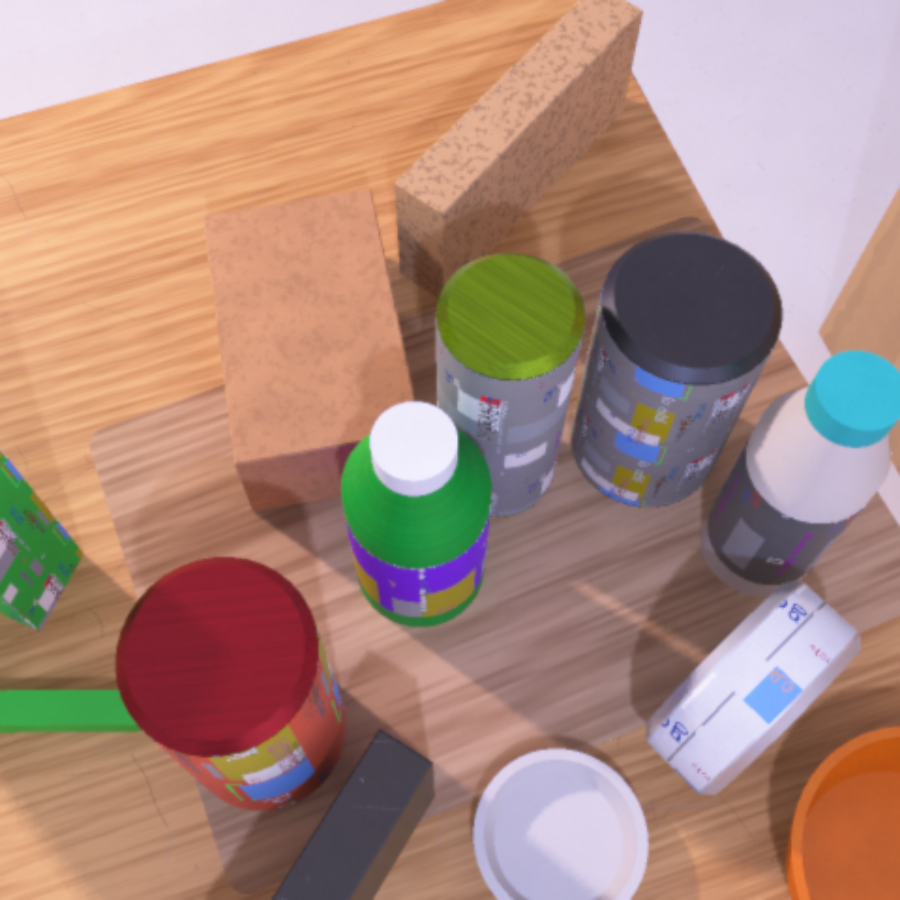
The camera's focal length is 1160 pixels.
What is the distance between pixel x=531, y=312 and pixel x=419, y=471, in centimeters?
7

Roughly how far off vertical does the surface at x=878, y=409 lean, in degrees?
90

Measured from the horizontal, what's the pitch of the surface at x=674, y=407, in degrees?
90

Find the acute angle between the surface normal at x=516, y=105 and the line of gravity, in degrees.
0

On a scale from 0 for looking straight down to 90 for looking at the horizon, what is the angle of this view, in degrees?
25

